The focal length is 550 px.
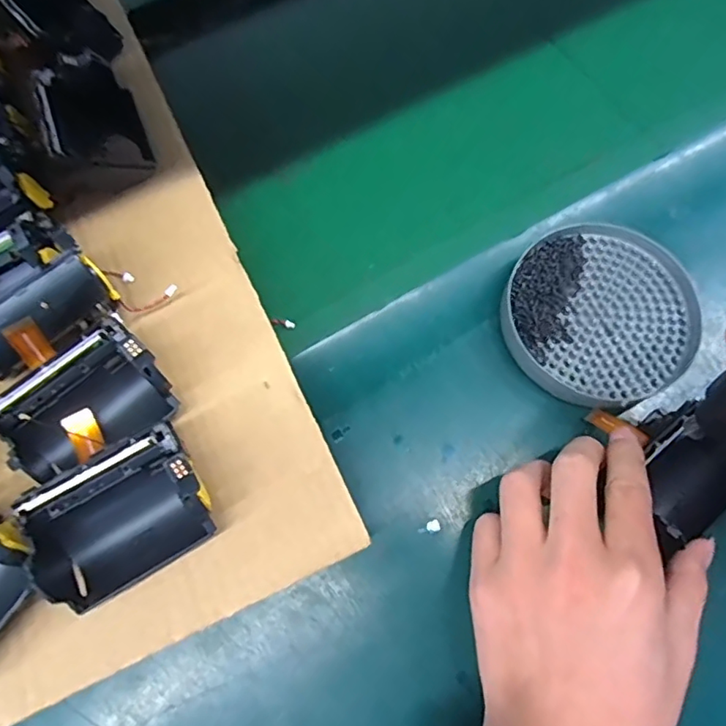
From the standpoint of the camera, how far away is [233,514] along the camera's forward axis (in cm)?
25.8

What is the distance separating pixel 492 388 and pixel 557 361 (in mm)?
41

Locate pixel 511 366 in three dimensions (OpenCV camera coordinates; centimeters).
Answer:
(9.1, 0.2, 33.6)

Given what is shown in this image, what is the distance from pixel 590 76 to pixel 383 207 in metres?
0.206

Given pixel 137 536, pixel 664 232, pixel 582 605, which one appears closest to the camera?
pixel 582 605

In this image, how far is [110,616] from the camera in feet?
0.777

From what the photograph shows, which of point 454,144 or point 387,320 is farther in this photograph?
point 454,144

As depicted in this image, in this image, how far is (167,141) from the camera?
0.342m

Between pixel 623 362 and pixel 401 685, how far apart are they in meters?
0.218

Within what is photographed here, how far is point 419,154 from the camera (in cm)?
40.4

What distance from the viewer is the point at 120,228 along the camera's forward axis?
32.0cm

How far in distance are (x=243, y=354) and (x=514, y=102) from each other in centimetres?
29.4

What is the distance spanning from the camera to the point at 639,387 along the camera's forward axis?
32.4 cm

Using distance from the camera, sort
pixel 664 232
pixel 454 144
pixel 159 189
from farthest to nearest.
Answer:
pixel 454 144
pixel 664 232
pixel 159 189

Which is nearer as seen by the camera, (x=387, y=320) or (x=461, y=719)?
(x=461, y=719)

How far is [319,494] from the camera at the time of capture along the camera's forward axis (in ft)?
0.861

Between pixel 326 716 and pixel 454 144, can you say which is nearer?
pixel 326 716

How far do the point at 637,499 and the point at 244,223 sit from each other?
11.60 inches

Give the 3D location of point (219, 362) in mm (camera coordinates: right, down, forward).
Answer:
(-75, 0, 289)

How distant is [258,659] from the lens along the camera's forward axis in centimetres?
28.1

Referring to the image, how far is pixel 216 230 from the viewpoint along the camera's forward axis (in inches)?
12.56

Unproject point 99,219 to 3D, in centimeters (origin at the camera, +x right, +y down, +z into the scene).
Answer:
(-15.3, -8.3, 32.1)

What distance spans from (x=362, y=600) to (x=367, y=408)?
0.342 ft
